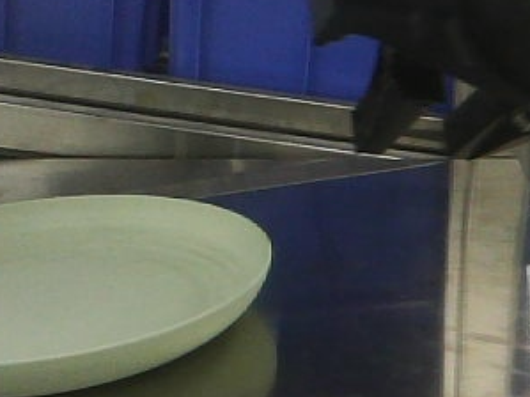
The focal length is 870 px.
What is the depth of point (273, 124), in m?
0.789
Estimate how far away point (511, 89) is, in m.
0.305
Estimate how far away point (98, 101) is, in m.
0.786
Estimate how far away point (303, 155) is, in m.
0.766
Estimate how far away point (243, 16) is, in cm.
78.5
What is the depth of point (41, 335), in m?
0.417
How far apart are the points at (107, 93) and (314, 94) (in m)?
0.186
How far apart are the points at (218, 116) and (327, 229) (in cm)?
15.4
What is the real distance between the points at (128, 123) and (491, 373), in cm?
49.6
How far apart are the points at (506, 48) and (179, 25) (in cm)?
57.4
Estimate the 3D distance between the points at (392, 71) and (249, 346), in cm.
17.6
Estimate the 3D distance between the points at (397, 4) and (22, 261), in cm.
30.9
